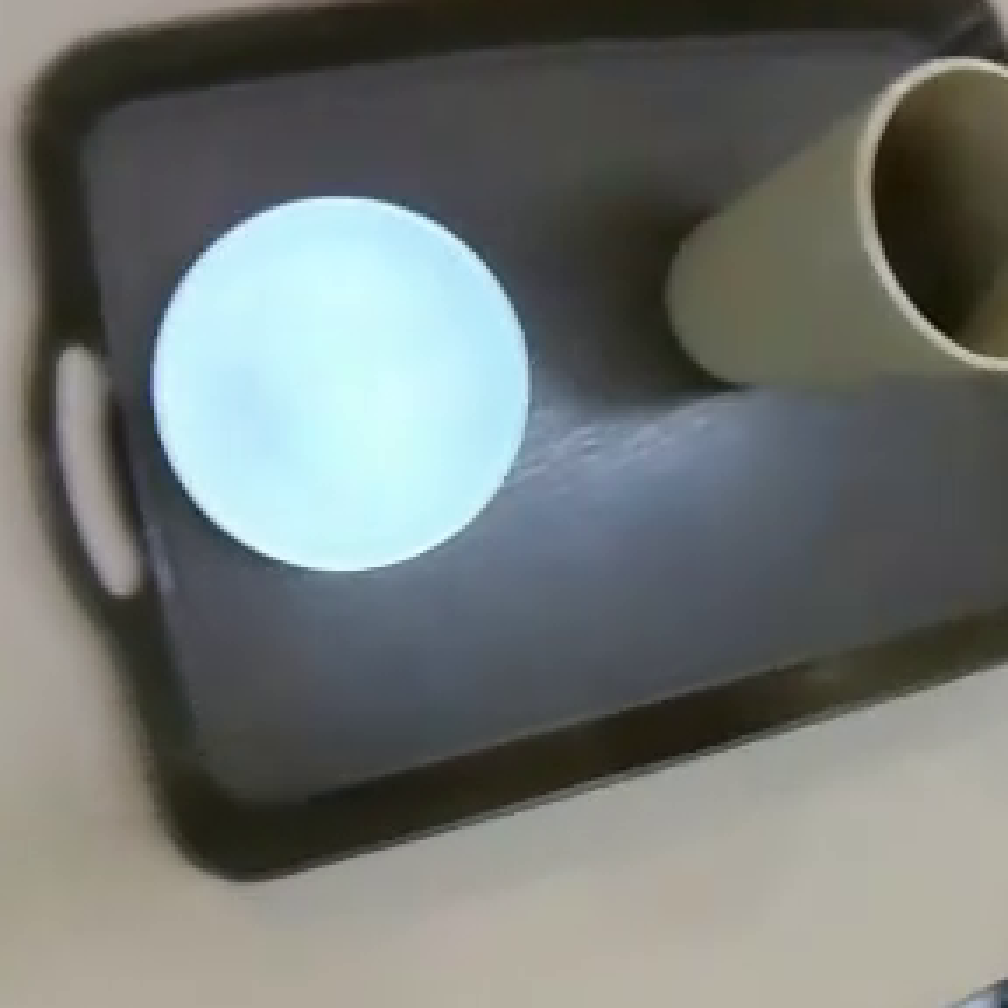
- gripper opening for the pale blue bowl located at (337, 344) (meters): 0.117
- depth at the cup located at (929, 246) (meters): 0.423
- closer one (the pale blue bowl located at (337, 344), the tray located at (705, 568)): pale blue bowl
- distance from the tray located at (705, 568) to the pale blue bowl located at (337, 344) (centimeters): 16.2
